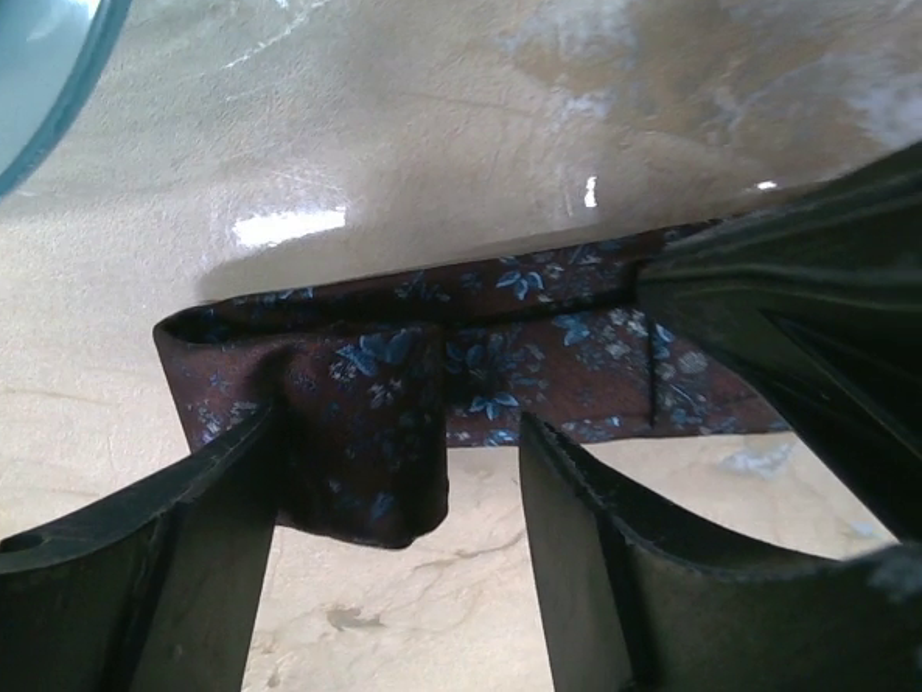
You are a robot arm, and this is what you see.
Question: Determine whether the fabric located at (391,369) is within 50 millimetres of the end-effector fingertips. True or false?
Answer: true

